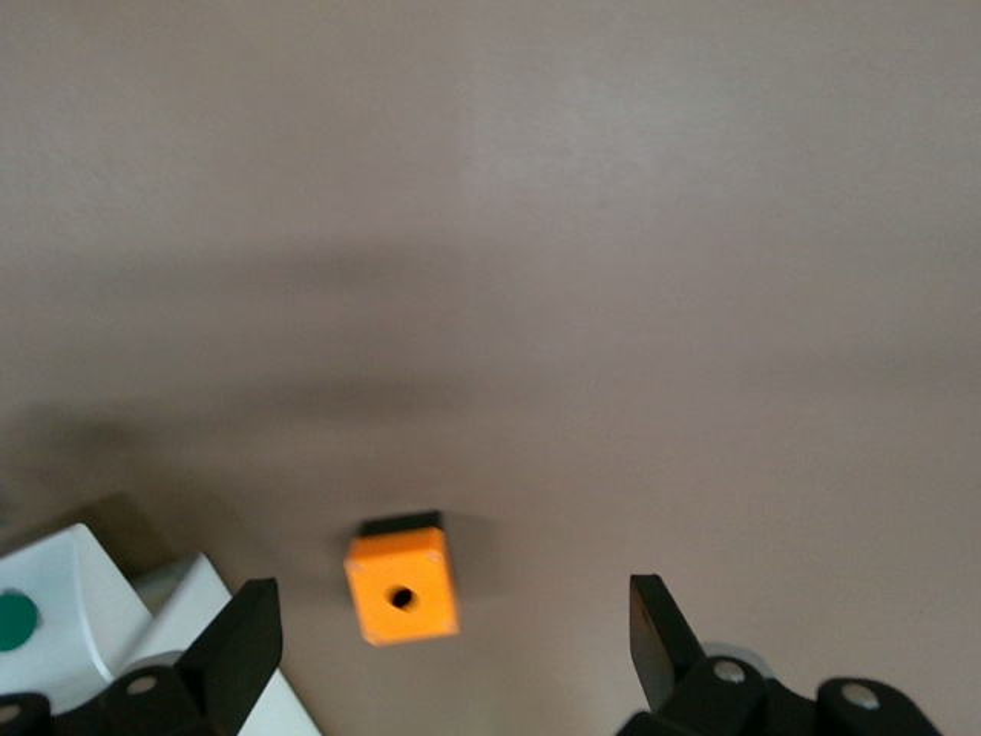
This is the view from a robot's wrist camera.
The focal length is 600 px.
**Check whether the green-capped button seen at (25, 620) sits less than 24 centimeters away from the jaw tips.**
no

